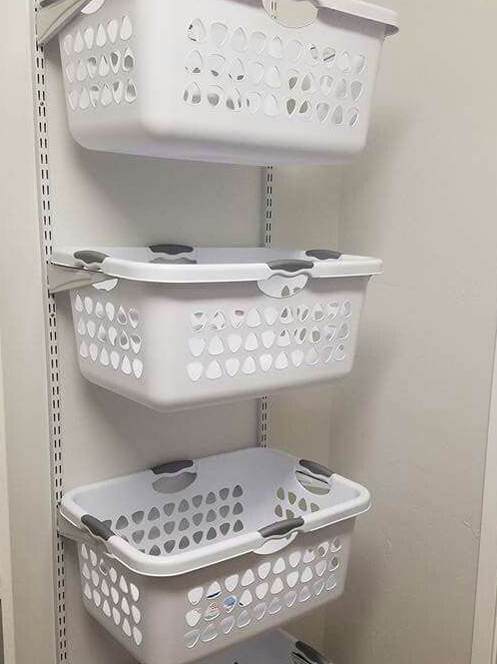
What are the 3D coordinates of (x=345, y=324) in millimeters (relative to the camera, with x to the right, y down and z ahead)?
(202, -16, 1554)

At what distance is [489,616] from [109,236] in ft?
4.09

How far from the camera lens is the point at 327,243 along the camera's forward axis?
6.82 ft

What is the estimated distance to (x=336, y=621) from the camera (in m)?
2.18

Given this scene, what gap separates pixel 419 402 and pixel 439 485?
214mm

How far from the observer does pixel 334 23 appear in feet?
4.61

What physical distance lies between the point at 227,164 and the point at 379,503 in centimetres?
98

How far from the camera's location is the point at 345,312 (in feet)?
5.07

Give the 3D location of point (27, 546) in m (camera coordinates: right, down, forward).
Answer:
(-0.47, 0.46, 1.60)

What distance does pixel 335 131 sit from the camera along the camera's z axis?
1469mm

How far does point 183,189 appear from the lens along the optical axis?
1745 mm

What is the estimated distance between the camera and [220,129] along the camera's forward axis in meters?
1.31

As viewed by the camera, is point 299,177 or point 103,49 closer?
point 103,49

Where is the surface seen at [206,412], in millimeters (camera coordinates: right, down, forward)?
(-105, 201, 1859)

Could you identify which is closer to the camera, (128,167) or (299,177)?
(128,167)

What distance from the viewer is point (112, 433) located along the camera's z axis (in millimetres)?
1693

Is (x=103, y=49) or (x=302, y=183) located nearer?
(x=103, y=49)

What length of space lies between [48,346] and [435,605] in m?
1.16

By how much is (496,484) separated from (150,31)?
1200mm

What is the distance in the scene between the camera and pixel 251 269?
4.41ft

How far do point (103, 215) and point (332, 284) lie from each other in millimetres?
517

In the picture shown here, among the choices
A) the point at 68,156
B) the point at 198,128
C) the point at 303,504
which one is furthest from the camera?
the point at 303,504

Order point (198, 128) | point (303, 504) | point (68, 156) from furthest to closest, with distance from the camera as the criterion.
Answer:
point (303, 504) → point (68, 156) → point (198, 128)
